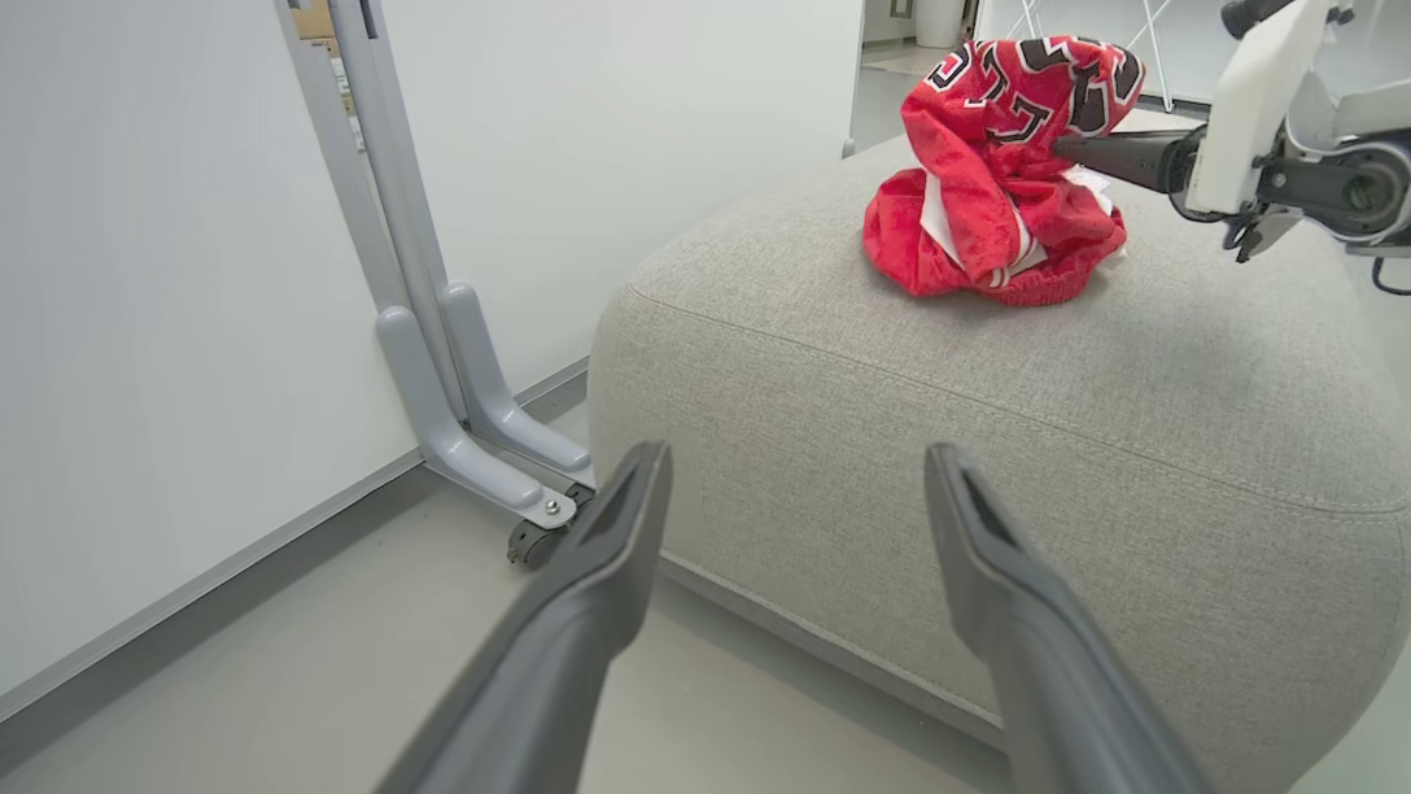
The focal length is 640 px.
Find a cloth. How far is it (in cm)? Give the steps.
Position in the image: (994, 223)
Opposite edges: (986, 295), (1017, 41)
Apparent size = √((1017 - 986)² + (295 - 41)²) = 256 px
Physical size ≈ 14.3 cm
Distance from the camera = focal length × physical size / apparent size = 640 × 14.3 / 256 = 35.8 cm
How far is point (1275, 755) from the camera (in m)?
0.35
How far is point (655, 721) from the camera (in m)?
0.53
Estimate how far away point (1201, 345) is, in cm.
36.4
